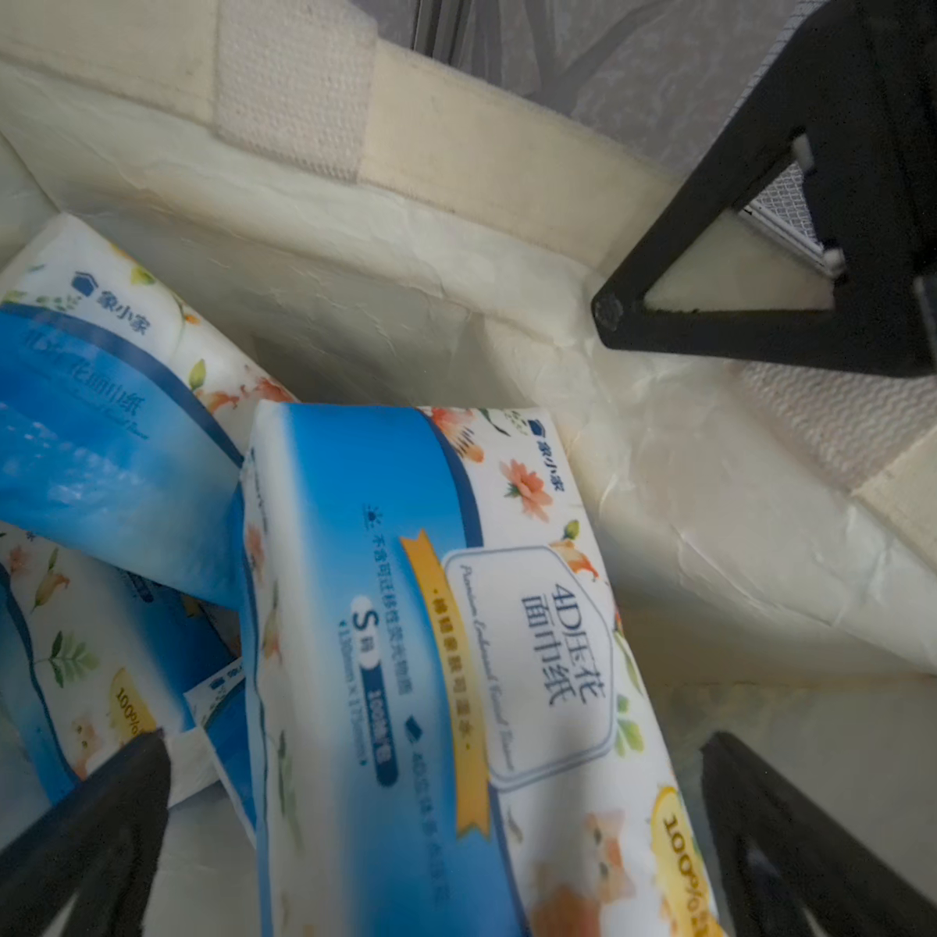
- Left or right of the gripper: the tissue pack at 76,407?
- left
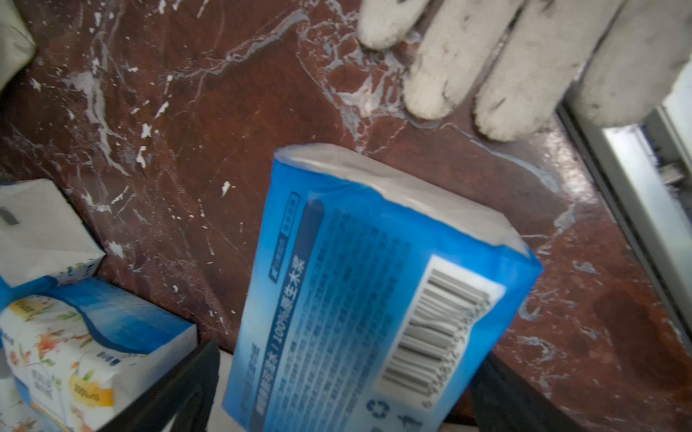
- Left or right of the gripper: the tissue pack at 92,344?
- left
